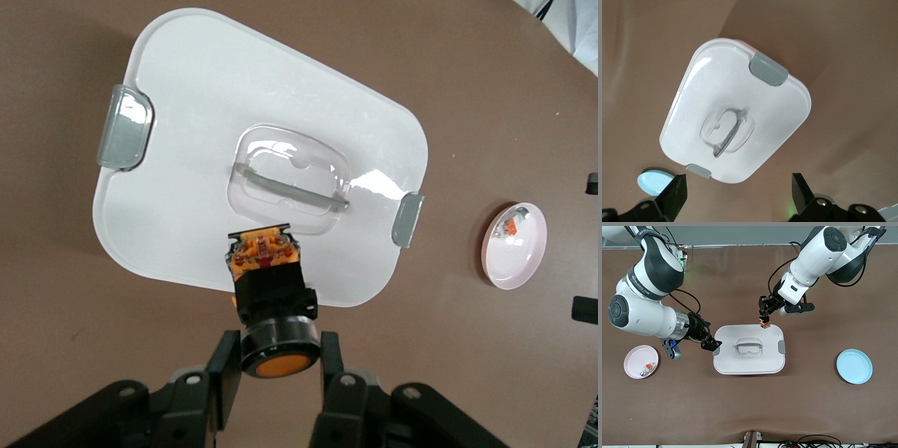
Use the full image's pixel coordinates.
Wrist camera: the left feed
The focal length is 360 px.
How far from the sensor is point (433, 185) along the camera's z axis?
0.63m

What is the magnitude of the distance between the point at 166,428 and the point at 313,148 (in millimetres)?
304

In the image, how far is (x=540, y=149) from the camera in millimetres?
735

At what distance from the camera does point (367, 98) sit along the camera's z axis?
0.38 meters

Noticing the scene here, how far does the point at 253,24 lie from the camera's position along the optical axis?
0.46 m

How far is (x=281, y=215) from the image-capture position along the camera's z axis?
1.176 ft

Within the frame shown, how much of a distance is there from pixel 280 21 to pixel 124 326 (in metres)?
0.44

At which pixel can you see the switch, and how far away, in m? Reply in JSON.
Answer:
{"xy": [272, 308], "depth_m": 0.148}

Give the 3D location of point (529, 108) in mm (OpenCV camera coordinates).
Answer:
(441, -232, 696)

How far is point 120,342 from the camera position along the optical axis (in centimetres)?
46.6

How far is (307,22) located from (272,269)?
440 mm

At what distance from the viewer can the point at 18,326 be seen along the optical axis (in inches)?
16.32

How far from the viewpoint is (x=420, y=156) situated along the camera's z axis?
16.37 inches

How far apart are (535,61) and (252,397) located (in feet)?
2.59

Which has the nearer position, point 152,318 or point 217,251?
point 217,251

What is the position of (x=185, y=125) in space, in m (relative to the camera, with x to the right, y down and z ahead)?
(-0.098, -0.086, 0.304)

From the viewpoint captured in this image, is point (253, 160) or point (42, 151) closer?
point (253, 160)
